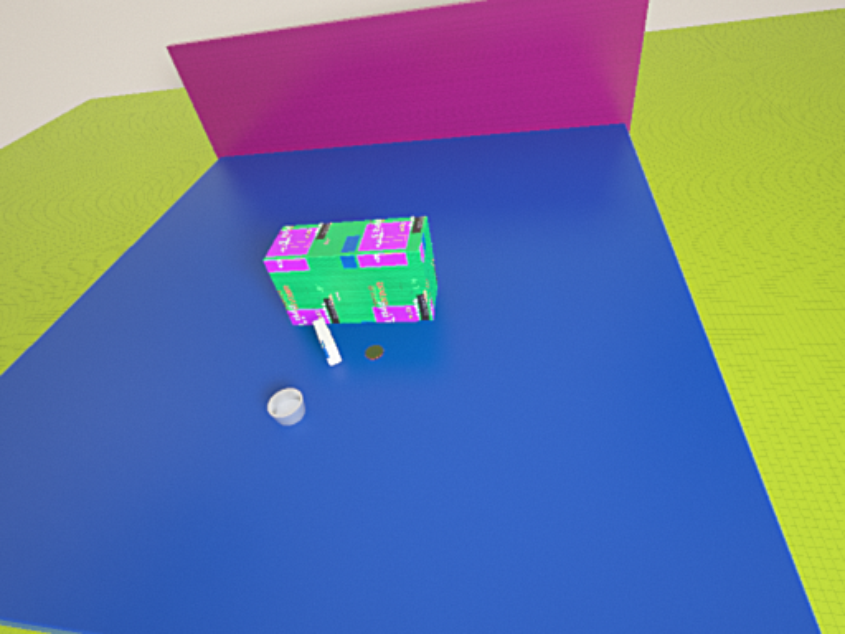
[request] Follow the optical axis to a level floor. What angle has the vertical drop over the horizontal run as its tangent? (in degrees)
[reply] 42
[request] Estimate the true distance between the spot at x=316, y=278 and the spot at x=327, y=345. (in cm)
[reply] 8
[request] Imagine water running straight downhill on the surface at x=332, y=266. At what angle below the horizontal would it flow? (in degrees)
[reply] 90
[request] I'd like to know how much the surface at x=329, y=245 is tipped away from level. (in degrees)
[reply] 0
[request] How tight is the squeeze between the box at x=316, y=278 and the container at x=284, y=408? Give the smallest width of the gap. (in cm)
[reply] 12
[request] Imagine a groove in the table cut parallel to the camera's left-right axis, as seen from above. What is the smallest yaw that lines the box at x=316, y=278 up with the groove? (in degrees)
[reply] 6
